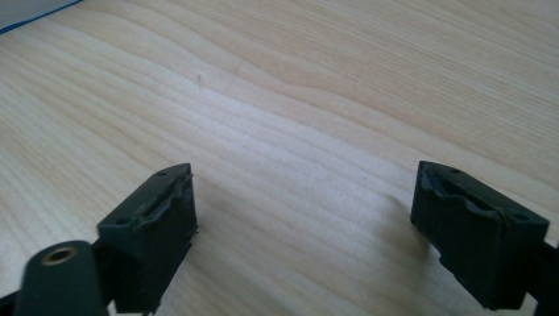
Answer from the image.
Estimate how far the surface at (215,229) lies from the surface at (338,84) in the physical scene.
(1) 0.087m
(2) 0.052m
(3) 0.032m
(1)
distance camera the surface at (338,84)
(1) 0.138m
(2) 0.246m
(1)
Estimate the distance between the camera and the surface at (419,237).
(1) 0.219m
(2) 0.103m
(2)
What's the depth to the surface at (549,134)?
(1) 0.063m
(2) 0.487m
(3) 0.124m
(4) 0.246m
(3)
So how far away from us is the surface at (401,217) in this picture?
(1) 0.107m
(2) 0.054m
(1)
